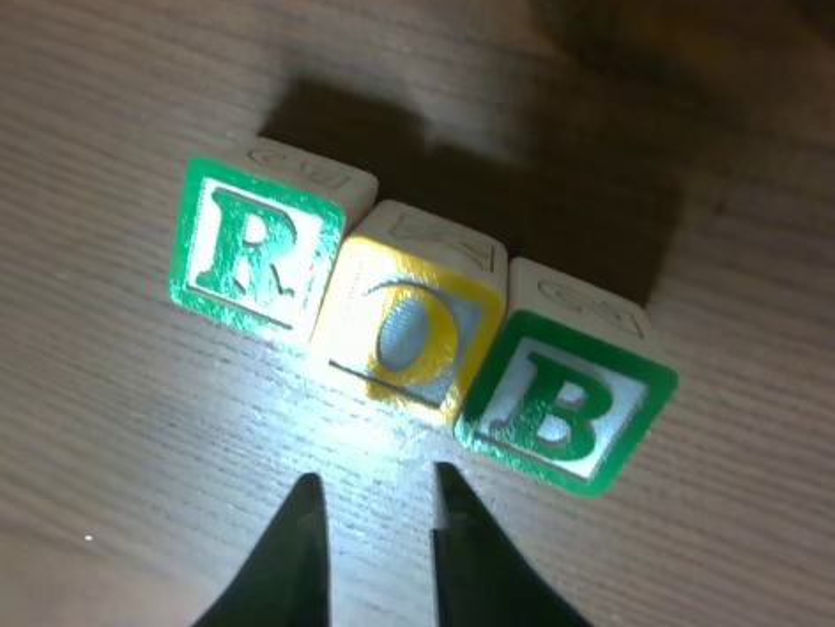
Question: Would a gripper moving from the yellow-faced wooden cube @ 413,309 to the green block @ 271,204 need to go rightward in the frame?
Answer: no

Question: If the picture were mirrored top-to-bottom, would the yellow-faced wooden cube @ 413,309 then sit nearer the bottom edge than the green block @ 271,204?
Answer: no

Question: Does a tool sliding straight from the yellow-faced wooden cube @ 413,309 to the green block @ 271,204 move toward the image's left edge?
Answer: yes

